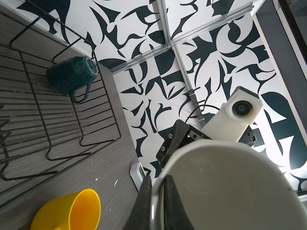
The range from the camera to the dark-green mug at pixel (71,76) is 35.1 centimetres.
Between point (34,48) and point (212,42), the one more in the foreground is point (34,48).
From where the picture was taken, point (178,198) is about 6.9 centimetres away.
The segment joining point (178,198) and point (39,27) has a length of 64.1 centimetres.
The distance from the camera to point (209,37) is 79.6 centimetres.
